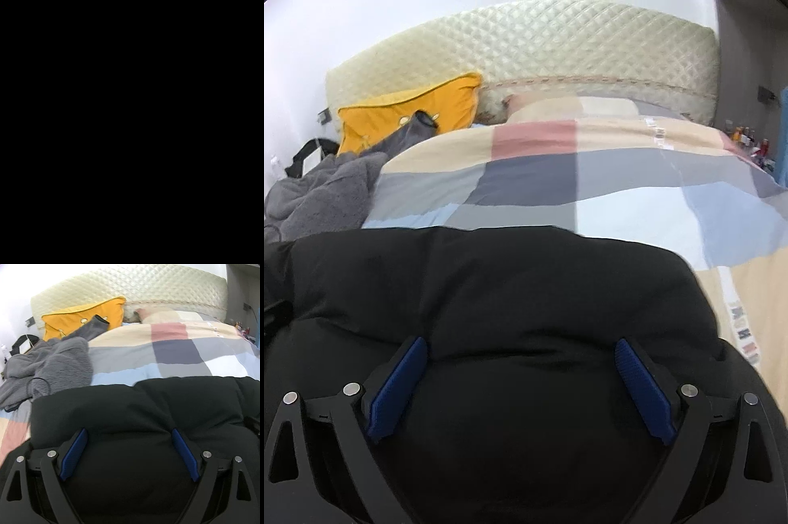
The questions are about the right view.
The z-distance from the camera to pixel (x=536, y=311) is 112 millimetres.
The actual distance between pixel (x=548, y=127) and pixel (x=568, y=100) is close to 215 millimetres.
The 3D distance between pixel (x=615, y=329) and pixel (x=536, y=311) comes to 41 millimetres.
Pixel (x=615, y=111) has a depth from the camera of 564 millimetres.
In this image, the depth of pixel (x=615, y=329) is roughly 113 millimetres.
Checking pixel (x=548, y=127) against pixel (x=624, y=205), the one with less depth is pixel (x=624, y=205).
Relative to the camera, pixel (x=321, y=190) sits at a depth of 358 millimetres.
